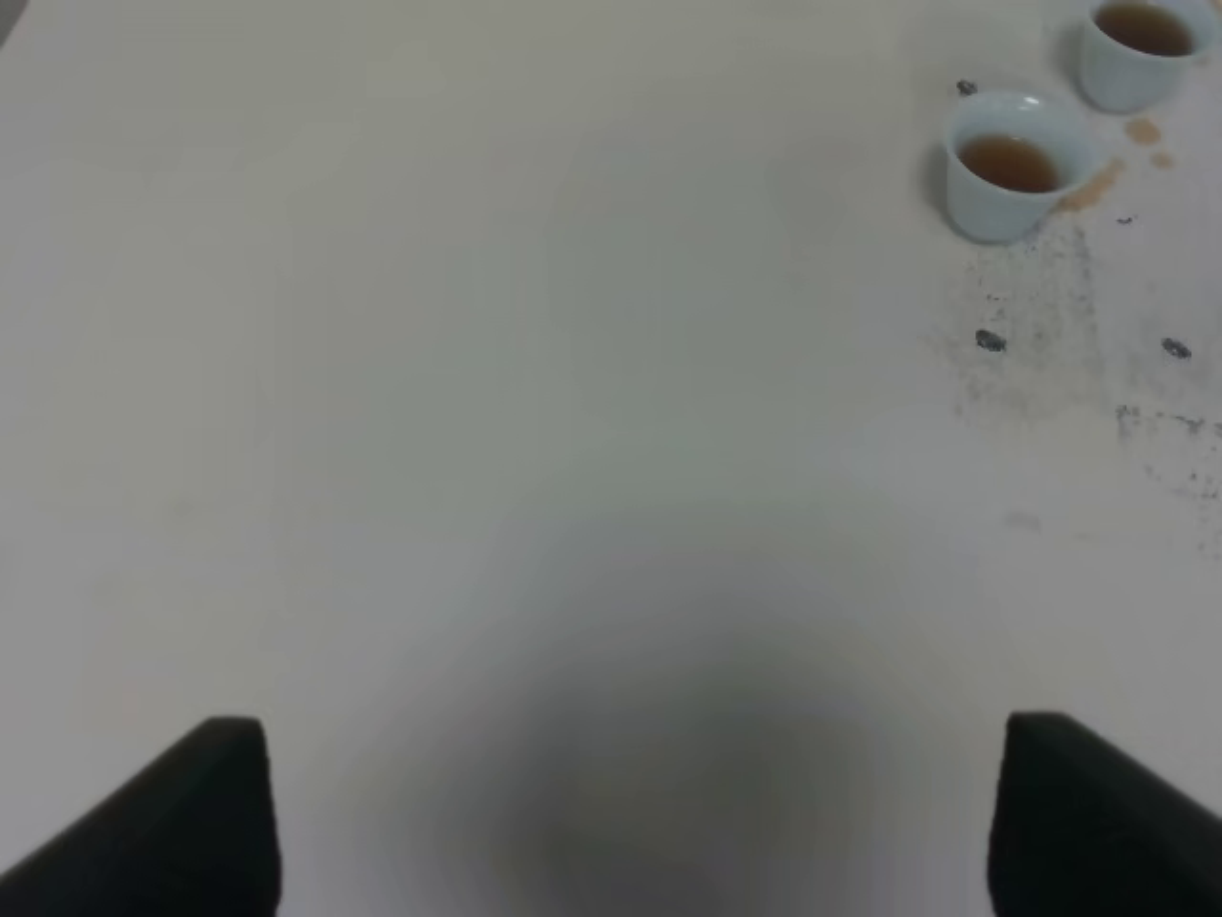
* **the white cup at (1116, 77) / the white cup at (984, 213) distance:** 10.9 cm
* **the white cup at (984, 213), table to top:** 4.0 cm
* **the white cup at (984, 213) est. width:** 5.3 cm
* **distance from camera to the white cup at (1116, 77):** 49.8 cm
